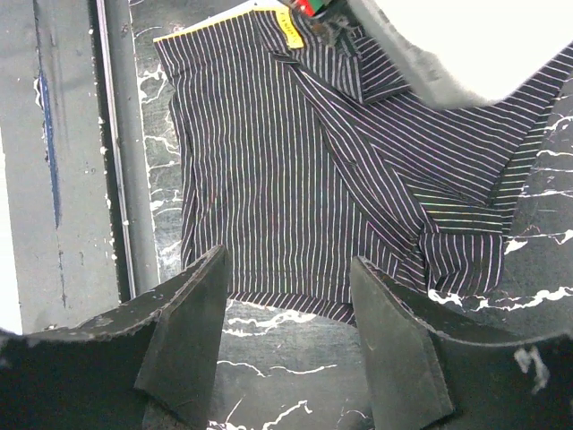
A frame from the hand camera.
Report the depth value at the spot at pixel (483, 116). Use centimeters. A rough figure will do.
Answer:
approximately 24 cm
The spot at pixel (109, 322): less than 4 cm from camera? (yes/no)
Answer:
no
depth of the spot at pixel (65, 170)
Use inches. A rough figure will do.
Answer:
approximately 13 in
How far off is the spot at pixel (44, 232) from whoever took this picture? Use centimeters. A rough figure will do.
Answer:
approximately 34 cm
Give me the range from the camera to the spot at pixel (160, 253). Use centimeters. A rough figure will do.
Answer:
approximately 31 cm
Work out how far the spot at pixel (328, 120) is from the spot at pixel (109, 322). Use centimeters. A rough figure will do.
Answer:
approximately 22 cm
